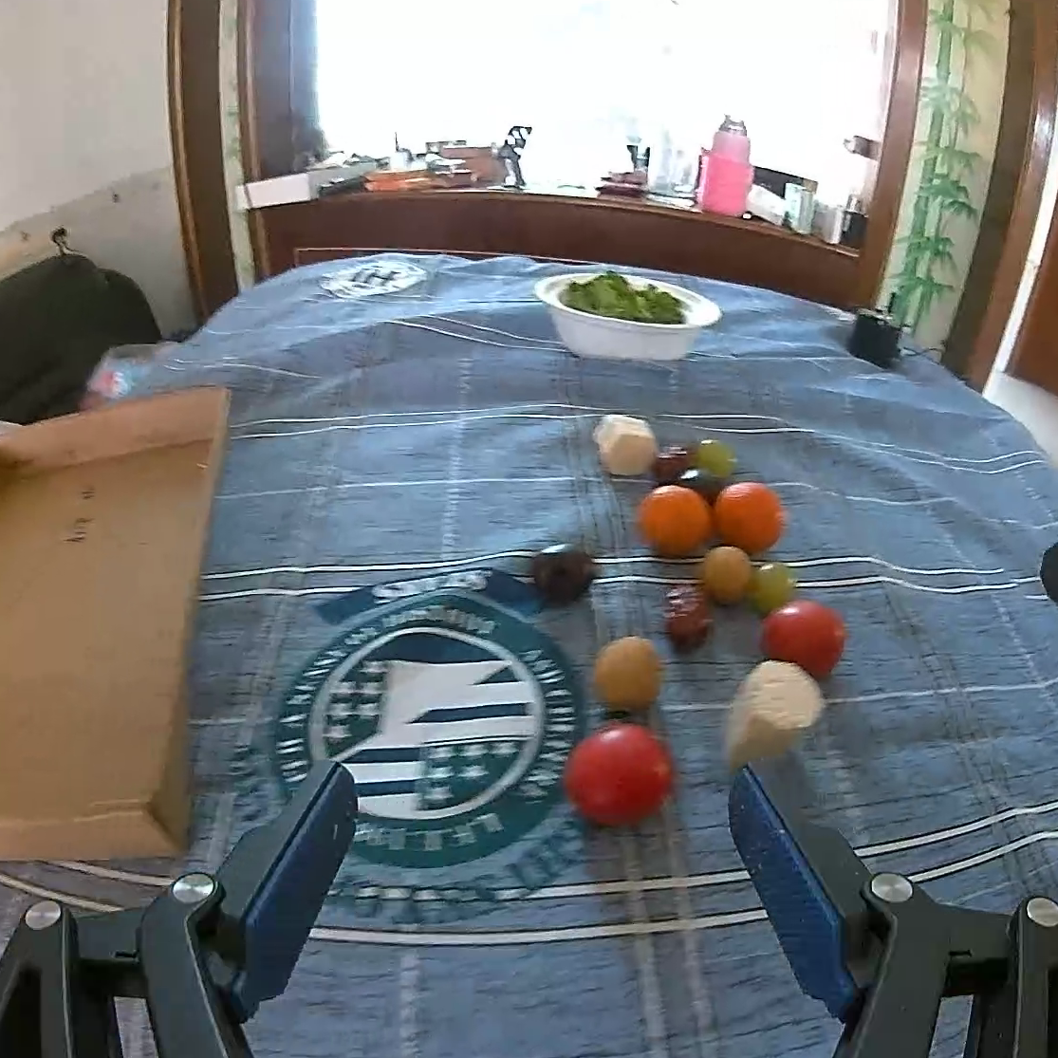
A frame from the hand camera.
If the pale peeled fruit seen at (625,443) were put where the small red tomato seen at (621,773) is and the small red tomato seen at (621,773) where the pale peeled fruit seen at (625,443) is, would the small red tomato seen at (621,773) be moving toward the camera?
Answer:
No.
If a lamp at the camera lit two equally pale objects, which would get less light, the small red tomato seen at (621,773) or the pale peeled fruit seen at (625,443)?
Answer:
The pale peeled fruit.
